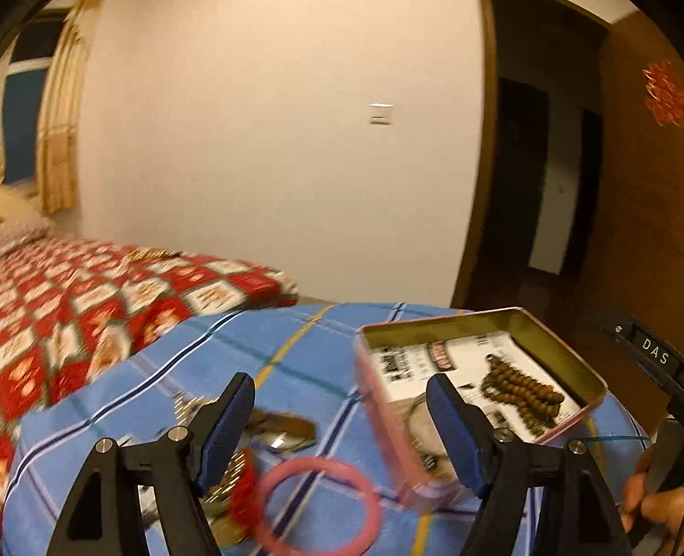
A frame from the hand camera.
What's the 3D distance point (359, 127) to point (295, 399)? The distance is about 121.0 cm.
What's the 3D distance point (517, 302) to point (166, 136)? The distance is about 285.8 cm.
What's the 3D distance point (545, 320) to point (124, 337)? The distance is about 240.0 cm.
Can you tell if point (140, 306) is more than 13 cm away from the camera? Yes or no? Yes.
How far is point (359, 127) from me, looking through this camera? The camera is 113.0 cm from point (359, 127).
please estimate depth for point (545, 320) The depth is 175.8 cm.
